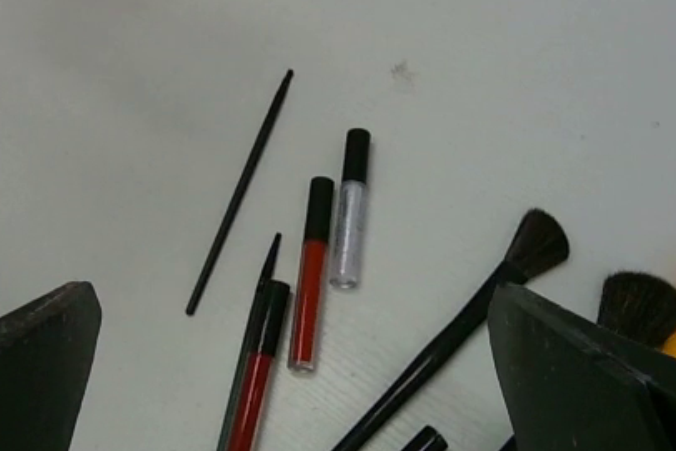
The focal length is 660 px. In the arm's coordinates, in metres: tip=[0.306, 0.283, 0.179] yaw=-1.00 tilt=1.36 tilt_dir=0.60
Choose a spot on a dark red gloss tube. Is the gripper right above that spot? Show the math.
Dark red gloss tube: at (278, 292)
Where the gripper would land: (350, 429)
Error right in the image ≈ -0.032 m
Error up in the image ≈ 0.066 m
Image right, in the arm's axes = (cos(yaw), sin(yaw)) = (cos(-1.00), sin(-1.00)) = (0.540, -0.841)
Image up, in the arm's axes = (-sin(yaw), cos(yaw)) = (0.841, 0.540)
Move = error right * image right + error up * image up = -0.032 * (0.540, -0.841) + 0.066 * (0.841, 0.540) = (0.038, 0.063) m
Target = tip + move = (0.306, 0.283) + (0.038, 0.063) = (0.344, 0.346) m
Length of the move = sqrt(0.038^2 + 0.063^2) = 0.074 m
Lined up (within 0.02 m)? 0.074 >= 0.02, so no
